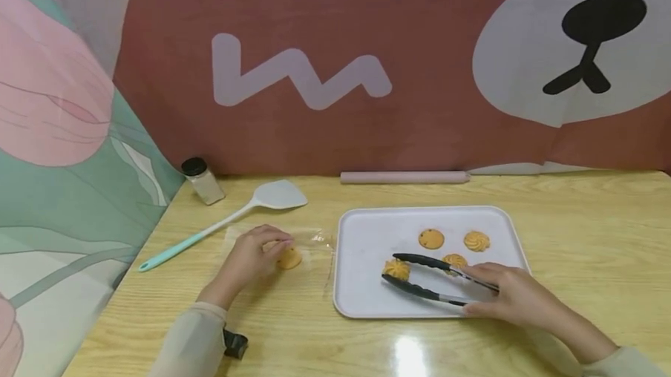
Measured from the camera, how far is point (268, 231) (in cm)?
55.0

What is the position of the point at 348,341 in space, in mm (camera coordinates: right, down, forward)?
(19, 239, 501)

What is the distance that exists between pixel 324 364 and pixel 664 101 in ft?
2.284

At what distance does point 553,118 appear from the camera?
57.4 cm

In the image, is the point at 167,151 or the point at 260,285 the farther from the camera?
the point at 167,151

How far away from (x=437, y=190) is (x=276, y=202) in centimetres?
31.7

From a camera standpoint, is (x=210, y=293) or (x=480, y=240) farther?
(x=480, y=240)

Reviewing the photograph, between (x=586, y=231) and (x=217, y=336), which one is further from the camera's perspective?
(x=586, y=231)

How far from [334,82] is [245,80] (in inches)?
5.64

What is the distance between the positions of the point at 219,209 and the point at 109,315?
250mm

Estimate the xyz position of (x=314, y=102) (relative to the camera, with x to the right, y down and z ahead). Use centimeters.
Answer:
(-3.4, -16.1, 59.1)

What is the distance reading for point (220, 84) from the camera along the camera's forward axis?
1.913 ft

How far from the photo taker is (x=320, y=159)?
0.687 m

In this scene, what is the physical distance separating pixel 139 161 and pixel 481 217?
62.8 cm

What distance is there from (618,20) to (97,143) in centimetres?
78.4

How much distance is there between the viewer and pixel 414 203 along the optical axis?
2.216 ft

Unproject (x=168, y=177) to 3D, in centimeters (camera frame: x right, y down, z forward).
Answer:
(-33.8, -2.5, 74.2)

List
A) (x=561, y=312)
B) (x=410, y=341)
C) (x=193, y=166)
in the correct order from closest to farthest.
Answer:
(x=561, y=312)
(x=410, y=341)
(x=193, y=166)

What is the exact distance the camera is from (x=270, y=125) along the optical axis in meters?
0.638

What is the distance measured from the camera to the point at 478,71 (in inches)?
21.08

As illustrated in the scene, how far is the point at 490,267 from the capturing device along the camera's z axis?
1.520 ft

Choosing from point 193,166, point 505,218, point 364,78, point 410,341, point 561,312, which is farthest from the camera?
point 193,166

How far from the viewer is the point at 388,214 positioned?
2.105 feet
